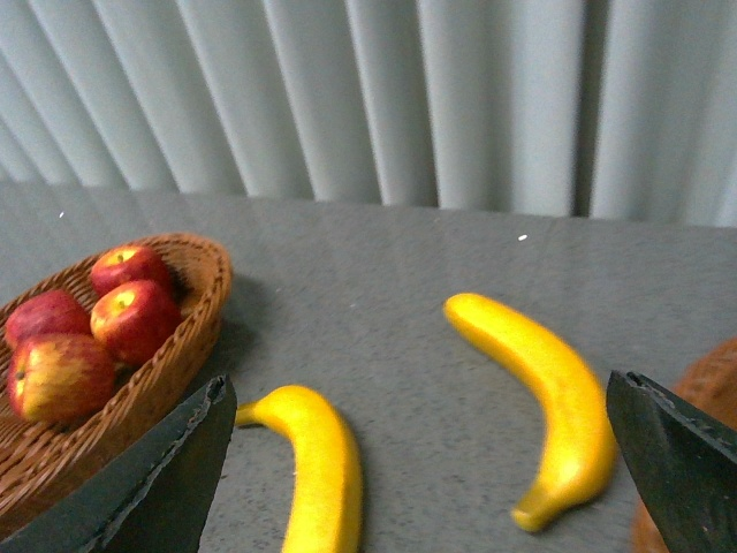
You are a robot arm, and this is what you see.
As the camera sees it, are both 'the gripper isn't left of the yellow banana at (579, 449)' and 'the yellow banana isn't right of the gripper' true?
no
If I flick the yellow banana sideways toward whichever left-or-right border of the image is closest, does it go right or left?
right
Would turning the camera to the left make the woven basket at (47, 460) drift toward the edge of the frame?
no
